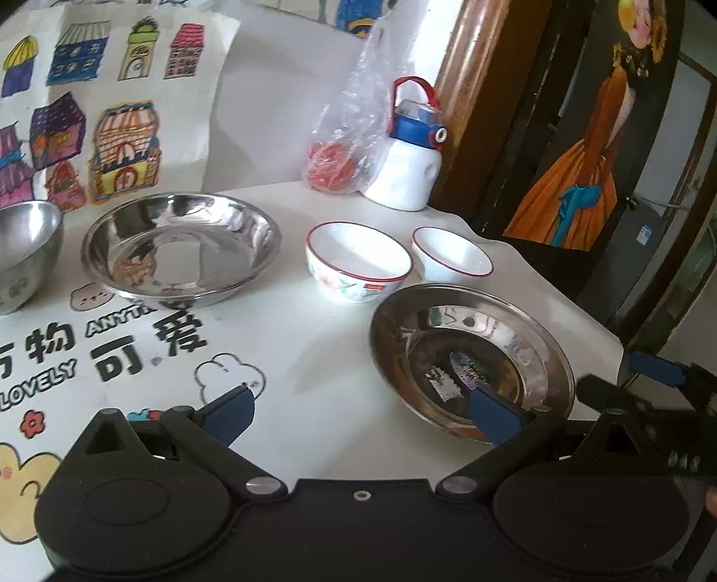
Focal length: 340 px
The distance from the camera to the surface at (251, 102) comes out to 13 inches.
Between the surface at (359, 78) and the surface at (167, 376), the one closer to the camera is the surface at (167, 376).
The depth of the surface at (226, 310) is 9 inches.
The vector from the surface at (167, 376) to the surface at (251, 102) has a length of 13 inches.
